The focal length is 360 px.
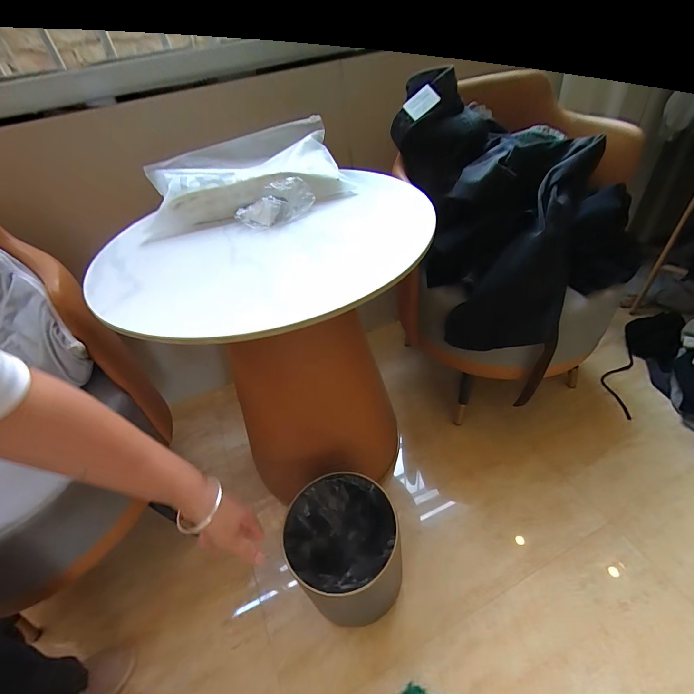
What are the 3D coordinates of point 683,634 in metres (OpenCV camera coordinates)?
(0.650, 0.555, 0.692)

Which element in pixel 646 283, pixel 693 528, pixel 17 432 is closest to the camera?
pixel 17 432

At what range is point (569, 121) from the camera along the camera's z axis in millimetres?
760

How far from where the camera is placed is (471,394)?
0.991 m

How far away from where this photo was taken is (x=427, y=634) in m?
0.731

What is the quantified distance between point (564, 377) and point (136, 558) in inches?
53.27

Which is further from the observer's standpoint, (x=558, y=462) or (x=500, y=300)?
(x=558, y=462)

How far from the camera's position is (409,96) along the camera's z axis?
0.783 metres

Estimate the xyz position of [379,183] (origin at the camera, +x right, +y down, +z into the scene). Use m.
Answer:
(0.064, -0.327, 0.719)

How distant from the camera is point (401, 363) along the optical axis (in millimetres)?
1230

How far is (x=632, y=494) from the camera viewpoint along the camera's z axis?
87.9cm

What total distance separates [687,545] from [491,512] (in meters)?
0.406

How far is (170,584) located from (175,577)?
16mm

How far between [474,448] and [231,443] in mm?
725

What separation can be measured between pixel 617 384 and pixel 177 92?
1.535m

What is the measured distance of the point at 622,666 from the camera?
67.0cm

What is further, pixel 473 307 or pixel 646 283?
pixel 646 283

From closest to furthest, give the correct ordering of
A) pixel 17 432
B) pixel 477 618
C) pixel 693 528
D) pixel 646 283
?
pixel 17 432
pixel 477 618
pixel 693 528
pixel 646 283

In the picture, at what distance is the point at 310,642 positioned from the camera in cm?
75.6

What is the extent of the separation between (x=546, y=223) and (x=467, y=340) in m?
0.281

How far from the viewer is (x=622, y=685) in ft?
2.131

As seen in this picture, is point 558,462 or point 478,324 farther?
point 558,462

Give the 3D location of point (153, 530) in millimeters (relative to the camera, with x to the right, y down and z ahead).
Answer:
(-527, 500, 977)
